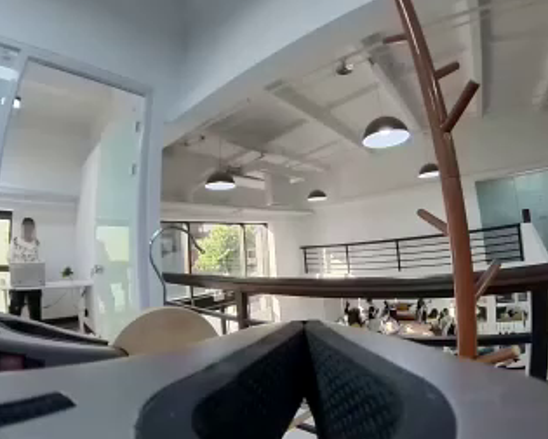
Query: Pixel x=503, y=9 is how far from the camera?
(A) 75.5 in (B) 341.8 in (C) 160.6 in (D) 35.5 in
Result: A
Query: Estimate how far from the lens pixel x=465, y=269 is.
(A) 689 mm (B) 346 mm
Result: B
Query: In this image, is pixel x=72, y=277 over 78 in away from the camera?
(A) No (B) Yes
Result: B
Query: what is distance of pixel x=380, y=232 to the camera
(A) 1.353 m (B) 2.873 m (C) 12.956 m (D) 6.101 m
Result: D
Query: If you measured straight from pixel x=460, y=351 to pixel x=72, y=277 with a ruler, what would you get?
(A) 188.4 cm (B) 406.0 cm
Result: B
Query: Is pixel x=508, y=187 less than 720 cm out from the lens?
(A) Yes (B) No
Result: A
